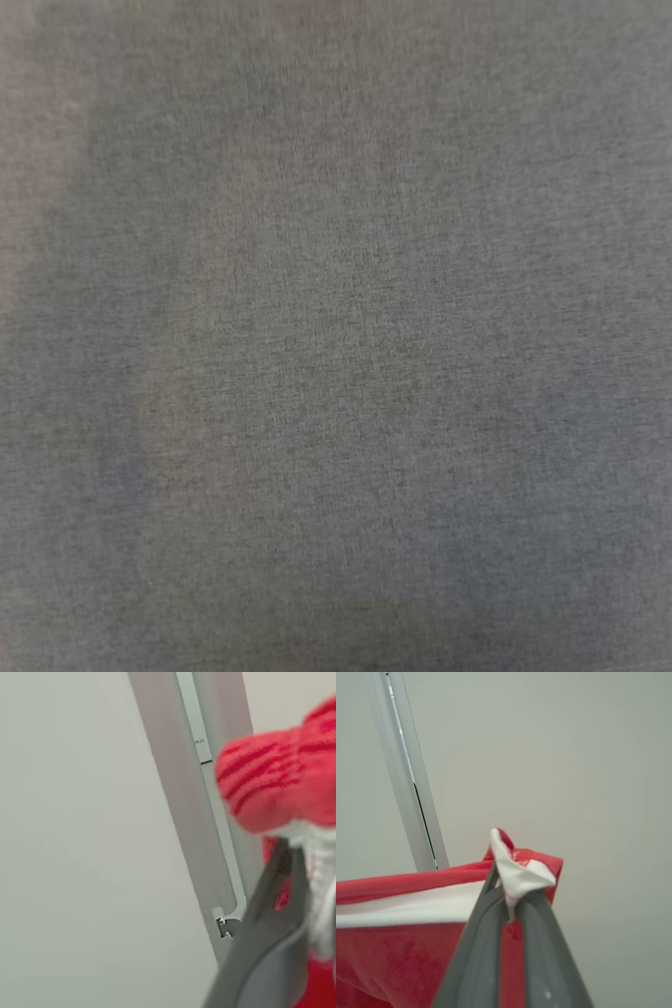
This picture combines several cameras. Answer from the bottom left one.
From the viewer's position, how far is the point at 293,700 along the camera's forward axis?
0.406m

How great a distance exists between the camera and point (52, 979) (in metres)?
0.490

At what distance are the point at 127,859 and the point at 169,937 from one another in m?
0.088

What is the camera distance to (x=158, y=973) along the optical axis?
0.502 metres

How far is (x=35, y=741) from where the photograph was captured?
1.296ft

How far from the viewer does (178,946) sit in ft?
1.619

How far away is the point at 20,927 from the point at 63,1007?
9.2cm

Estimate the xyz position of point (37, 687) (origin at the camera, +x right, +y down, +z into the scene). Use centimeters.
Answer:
(-8.4, -10.3, 37.9)

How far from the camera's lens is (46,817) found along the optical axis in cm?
42.1

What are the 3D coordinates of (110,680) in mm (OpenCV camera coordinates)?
(-38, -112, 382)

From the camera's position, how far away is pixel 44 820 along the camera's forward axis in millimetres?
423

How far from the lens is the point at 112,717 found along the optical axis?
394 mm

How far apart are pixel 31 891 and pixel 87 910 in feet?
0.149

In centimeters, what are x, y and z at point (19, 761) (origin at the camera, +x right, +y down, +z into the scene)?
(-9.9, -5.6, 40.0)

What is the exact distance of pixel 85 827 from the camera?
0.430 metres
